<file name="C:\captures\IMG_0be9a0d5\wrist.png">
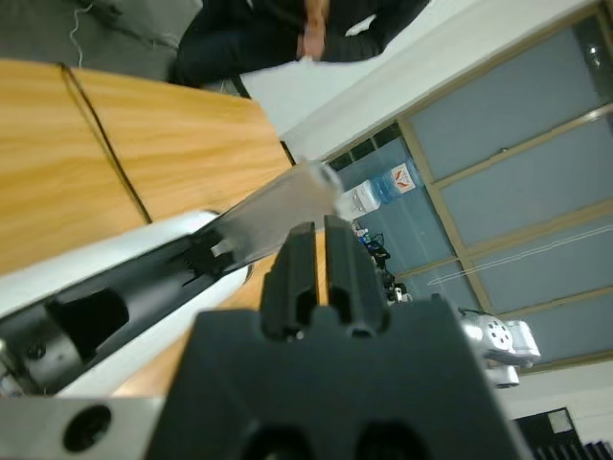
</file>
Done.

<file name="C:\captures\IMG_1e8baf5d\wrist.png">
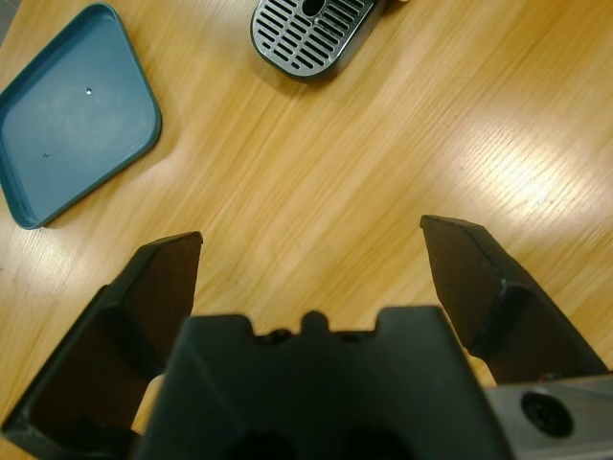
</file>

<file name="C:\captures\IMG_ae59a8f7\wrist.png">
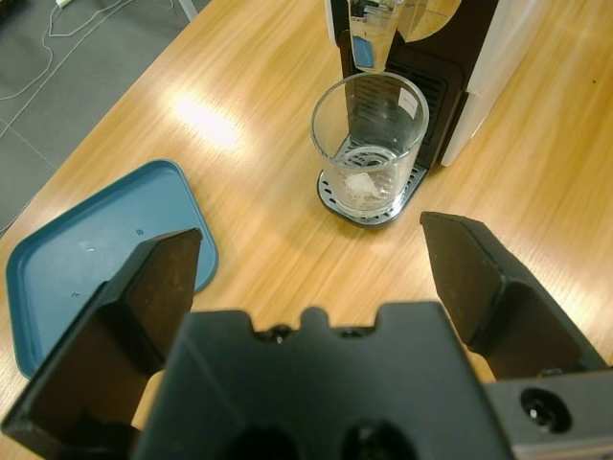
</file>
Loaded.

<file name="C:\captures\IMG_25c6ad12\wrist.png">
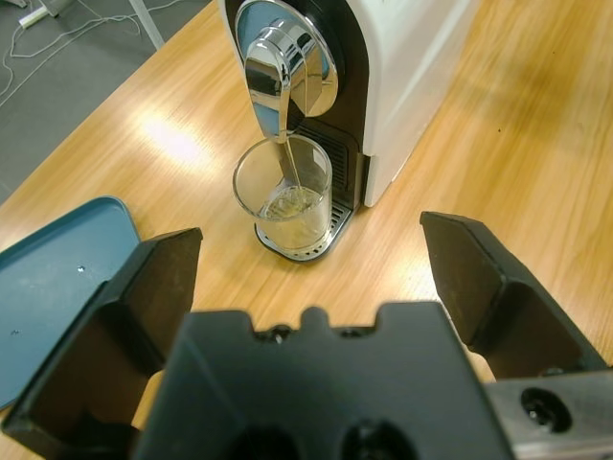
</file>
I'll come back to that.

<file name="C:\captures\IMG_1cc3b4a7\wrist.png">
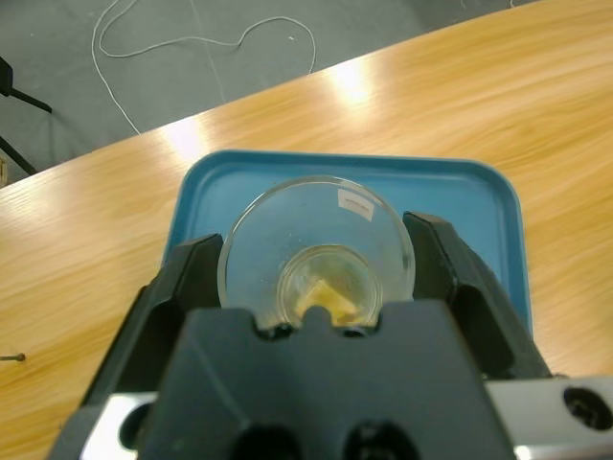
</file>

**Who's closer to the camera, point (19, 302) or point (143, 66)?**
point (19, 302)

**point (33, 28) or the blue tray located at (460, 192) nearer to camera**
the blue tray located at (460, 192)

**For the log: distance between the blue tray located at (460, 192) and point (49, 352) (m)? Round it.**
about 0.3 metres

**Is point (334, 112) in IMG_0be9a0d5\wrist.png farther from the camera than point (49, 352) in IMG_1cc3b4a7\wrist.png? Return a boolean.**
true

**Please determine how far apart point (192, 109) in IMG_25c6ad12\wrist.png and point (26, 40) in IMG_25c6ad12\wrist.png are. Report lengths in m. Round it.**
about 2.7 metres

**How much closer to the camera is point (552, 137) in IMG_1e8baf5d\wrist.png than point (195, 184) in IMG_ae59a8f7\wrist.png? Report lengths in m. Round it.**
0.1 metres

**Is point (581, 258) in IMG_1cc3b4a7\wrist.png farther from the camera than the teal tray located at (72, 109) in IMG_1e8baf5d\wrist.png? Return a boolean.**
false

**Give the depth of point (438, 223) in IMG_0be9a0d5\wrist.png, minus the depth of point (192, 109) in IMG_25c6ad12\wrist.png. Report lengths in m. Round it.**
2.5 metres

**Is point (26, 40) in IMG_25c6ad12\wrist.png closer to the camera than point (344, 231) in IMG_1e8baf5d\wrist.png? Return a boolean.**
false

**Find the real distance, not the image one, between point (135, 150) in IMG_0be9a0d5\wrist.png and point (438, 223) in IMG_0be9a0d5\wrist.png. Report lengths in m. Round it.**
about 2.9 metres

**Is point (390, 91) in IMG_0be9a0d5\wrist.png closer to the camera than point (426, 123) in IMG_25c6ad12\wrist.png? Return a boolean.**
false

